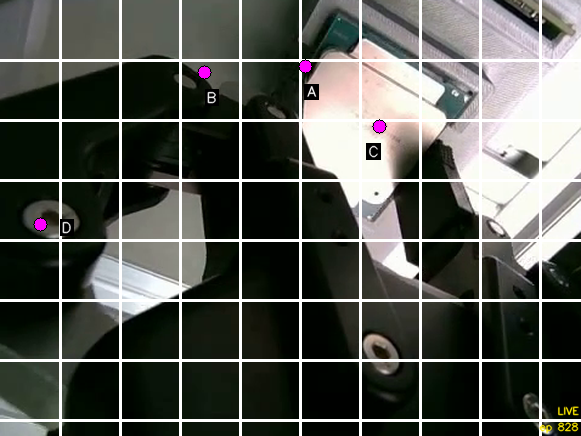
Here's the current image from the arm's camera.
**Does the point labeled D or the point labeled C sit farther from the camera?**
The point labeled C

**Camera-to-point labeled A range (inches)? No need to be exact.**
6 inches

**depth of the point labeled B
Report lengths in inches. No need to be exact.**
6 inches

